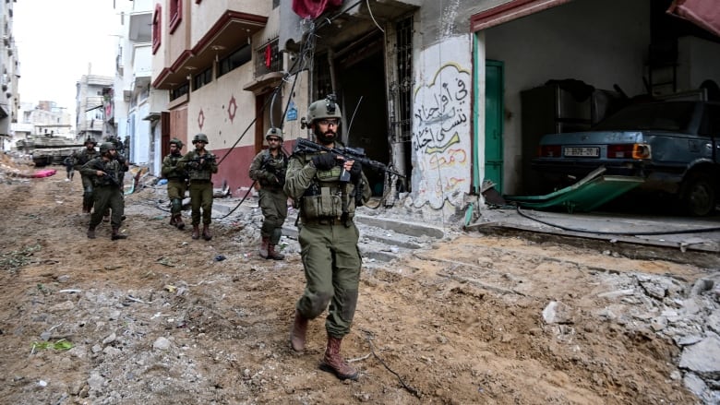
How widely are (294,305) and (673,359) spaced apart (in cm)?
290

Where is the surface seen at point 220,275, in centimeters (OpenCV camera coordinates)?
(-165, 86, 550)

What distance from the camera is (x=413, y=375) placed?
2939 millimetres

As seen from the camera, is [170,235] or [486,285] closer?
[486,285]

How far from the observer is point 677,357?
112 inches

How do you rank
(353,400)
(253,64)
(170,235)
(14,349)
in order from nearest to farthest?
(353,400) → (14,349) → (170,235) → (253,64)

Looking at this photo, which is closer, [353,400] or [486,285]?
[353,400]

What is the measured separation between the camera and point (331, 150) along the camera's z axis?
312 centimetres

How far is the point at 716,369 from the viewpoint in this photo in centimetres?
264

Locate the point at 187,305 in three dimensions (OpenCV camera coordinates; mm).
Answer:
(-1583, 951, 4293)

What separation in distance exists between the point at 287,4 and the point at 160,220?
509 centimetres

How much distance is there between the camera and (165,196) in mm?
14273

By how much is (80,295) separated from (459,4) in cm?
570

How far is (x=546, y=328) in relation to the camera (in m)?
3.37

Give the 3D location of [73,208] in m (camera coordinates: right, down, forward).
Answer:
(-6.95, 0.16, 11.33)

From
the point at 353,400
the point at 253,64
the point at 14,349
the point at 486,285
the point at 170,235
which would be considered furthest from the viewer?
the point at 253,64

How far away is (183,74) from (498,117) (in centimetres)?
1366

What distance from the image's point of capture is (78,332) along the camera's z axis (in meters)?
3.57

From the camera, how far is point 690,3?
3766mm

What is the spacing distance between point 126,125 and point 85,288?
33273 millimetres

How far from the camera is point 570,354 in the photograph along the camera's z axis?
307cm

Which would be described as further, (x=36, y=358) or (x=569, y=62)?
(x=569, y=62)

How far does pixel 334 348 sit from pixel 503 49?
251 inches
